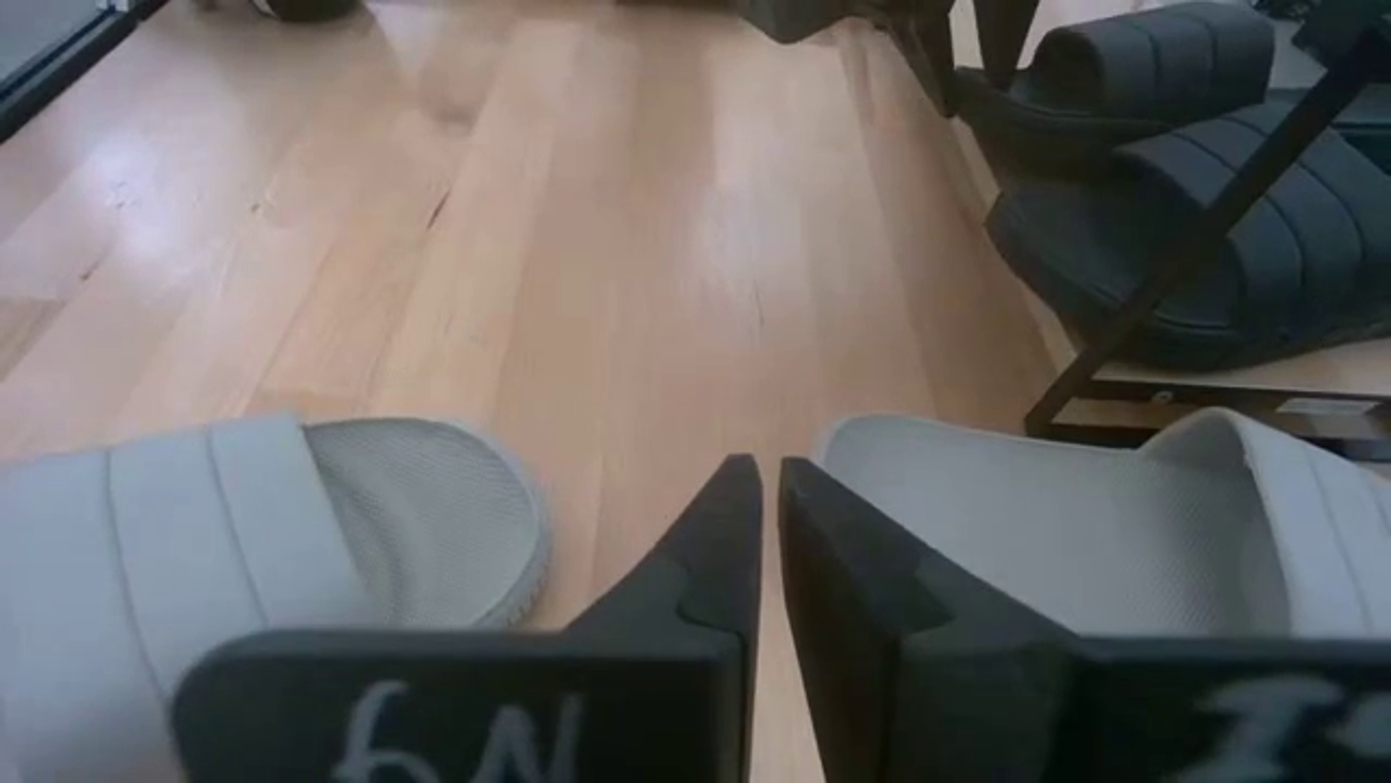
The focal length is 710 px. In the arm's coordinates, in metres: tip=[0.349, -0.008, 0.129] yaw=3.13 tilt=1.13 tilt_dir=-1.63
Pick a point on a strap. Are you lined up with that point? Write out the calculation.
Strap: pixel (1166, 64)
Spot straight below the gripper: (683, 773)
Error right in the image ≈ 0.186 m
Error up in the image ≈ 0.236 m
Image right, in the arm's axes = (cos(yaw), sin(yaw)) = (cos(3.13), sin(3.13)) = (-1.000, 0.012)
Image up, in the arm's axes = (-sin(yaw), cos(yaw)) = (-0.012, -1.000)
Move = error right · image right + error up · image up = 0.186 · (-1.000, 0.012) + 0.236 · (-0.012, -1.000) = (-0.189, -0.234) m
Target = tip + move = (0.349, -0.008) + (-0.189, -0.234) = (0.160, -0.242) m
Length of the move = √((-0.189)² + (-0.234)²) = 0.301 m
Lined up (within 0.02 m)? 0.301 ≥ 0.02, so no
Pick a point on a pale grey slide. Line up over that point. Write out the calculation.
Pale grey slide: pixel (190, 540)
Spot straight below the gripper: (683, 773)
Error right in the image ≈ -0.131 m
Error up in the image ≈ 0.032 m
Image right, in the arm's axes = (cos(yaw), sin(yaw)) = (cos(3.13), sin(3.13)) = (-1.000, 0.012)
Image up, in the arm's axes = (-sin(yaw), cos(yaw)) = (-0.012, -1.000)
Move = error right · image right + error up · image up = -0.131 · (-1.000, 0.012) + 0.032 · (-0.012, -1.000) = (0.131, -0.034) m
Target = tip + move = (0.349, -0.008) + (0.131, -0.034) = (0.480, -0.042) m
Length of the move = √(0.131² + (-0.034)²) = 0.135 m
Already lined up (within 0.02 m)? 0.135 ≥ 0.02, so no
